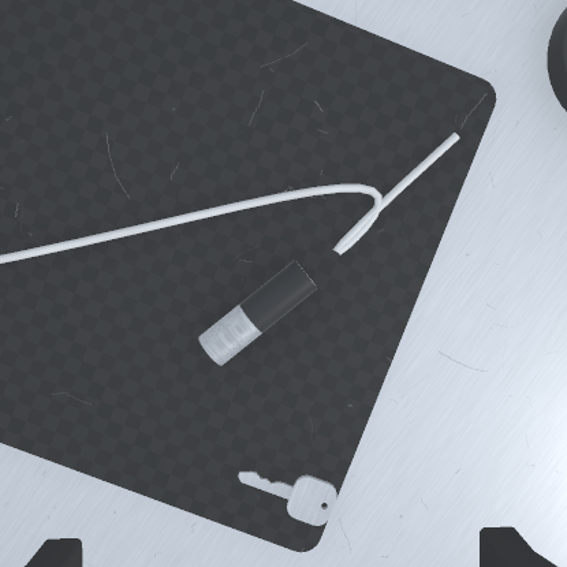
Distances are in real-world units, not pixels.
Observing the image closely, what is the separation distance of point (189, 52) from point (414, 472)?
0.28m

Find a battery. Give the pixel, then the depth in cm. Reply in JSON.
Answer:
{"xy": [257, 313], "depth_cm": 31.5}

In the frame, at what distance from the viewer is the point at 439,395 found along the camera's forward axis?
0.34 metres

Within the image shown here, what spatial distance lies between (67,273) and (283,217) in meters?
0.13

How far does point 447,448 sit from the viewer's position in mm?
345

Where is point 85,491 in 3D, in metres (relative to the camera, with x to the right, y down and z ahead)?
(-0.117, 0.123, 0.345)

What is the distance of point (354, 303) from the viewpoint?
1.103ft

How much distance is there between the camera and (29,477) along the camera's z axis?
344 millimetres

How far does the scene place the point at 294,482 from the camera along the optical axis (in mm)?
343

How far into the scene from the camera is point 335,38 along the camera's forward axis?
1.068ft

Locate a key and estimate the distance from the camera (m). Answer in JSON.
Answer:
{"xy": [299, 496], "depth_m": 0.340}

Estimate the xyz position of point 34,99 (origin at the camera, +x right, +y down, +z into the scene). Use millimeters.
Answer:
(-141, -105, 327)

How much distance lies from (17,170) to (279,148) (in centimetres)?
15.0

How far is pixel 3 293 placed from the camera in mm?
334

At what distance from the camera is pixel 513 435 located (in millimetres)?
345

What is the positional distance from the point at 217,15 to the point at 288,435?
24.6cm
